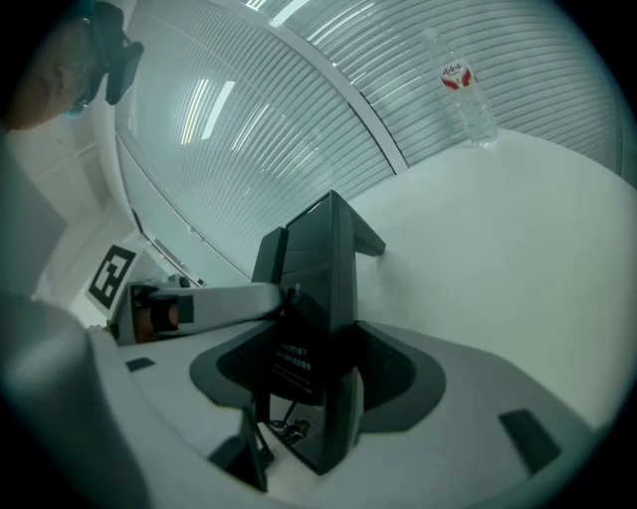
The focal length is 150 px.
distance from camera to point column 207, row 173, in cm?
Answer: 52.3 cm
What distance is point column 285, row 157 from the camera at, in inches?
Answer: 16.4 in
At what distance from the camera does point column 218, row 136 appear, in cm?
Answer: 40.1 cm
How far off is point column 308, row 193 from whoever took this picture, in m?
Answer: 0.483 m
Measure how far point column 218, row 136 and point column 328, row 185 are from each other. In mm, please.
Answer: 447 mm
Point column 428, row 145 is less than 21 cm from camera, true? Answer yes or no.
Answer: no
